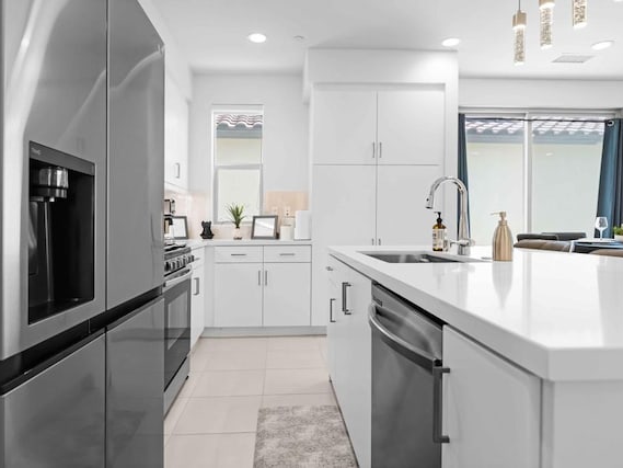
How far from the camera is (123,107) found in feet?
3.35

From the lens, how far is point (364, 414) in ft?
5.07

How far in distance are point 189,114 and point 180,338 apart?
9.51ft

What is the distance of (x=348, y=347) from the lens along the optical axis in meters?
1.93

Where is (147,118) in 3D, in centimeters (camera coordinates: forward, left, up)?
(121, 46, 32)

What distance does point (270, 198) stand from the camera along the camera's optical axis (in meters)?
4.81

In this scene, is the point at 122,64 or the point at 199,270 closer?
the point at 122,64

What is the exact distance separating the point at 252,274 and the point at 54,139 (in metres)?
3.53

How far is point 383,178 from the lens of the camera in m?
4.23

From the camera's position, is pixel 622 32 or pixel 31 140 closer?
pixel 31 140

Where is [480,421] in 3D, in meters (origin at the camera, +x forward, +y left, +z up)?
(0.59, -0.22, -0.25)

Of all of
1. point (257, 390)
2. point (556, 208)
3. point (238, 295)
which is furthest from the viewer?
point (556, 208)

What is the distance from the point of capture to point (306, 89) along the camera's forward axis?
437 centimetres

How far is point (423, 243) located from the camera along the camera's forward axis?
168 inches

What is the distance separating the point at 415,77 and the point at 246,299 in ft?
8.69

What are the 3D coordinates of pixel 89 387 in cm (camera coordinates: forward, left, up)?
(82, 42, -29)

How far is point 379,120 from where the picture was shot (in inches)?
166

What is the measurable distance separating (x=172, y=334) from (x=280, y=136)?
2.97 metres

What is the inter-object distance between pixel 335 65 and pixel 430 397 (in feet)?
12.5

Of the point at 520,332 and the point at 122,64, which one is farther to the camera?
the point at 122,64

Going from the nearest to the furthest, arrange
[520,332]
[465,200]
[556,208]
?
[520,332]
[465,200]
[556,208]

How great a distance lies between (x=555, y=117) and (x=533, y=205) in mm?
1054

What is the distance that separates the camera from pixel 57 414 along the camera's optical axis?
2.28 ft
